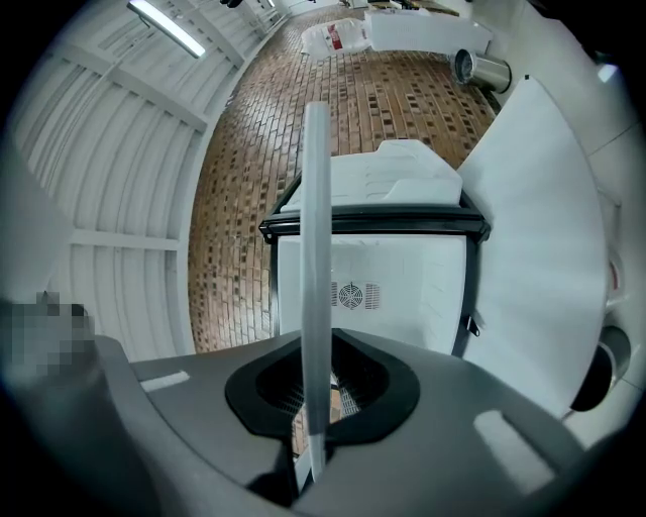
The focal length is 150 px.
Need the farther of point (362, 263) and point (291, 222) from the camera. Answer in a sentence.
In this photo, of point (362, 263) and point (291, 222), the more distant one is point (362, 263).

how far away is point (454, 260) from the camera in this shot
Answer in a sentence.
Point (454, 260) sits 263 millimeters from the camera.

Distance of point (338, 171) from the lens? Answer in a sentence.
Point (338, 171) has a depth from the camera of 412 millimeters.

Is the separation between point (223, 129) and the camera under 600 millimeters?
no

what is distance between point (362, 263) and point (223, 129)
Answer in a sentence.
The real-world distance between point (362, 263) and point (223, 129) is approximately 1741 millimeters.

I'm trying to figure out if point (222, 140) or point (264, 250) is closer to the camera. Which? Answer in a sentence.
Of point (264, 250) and point (222, 140), the one nearer the lens is point (264, 250).

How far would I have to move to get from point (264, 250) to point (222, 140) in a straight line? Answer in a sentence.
Measured point to point, point (264, 250) and point (222, 140) are 1194 millimeters apart.

